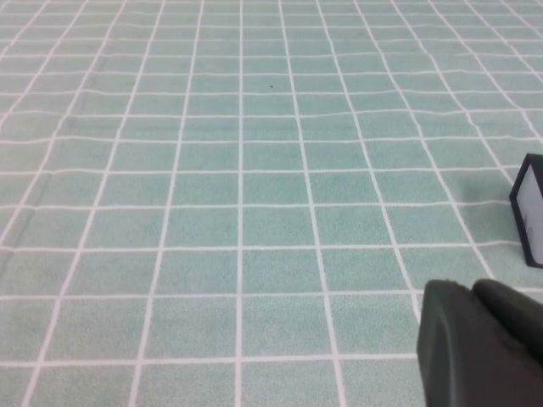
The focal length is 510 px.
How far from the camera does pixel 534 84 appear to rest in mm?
480

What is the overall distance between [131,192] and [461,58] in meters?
0.366

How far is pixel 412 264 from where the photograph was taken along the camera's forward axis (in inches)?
11.91

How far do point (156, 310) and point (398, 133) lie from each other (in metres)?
0.245

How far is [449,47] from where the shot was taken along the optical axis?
544 millimetres

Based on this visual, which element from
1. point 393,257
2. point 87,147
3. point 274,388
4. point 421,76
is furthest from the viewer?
point 421,76

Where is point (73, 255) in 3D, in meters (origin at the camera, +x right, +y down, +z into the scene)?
(-0.116, 0.027, 0.307)

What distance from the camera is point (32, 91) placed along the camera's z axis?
1.528ft

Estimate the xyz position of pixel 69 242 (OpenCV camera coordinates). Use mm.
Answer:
(-122, 19, 316)

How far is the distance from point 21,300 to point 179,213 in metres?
0.106

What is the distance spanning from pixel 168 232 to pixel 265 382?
12.2 centimetres

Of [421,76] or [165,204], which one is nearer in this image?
[165,204]

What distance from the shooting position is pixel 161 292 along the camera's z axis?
286 mm

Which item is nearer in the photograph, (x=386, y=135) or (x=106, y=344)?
(x=106, y=344)

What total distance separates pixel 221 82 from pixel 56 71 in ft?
0.528

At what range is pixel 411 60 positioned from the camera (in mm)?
518

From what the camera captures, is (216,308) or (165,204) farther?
(165,204)

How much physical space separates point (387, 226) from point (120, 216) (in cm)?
17.2

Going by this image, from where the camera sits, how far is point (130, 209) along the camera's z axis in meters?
0.341

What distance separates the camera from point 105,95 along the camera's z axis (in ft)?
1.518

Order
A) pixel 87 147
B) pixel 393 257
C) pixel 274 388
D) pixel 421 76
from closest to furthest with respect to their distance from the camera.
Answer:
1. pixel 274 388
2. pixel 393 257
3. pixel 87 147
4. pixel 421 76

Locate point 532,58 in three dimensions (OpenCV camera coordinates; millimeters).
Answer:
(268, -155, 525)

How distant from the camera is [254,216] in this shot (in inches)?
13.20
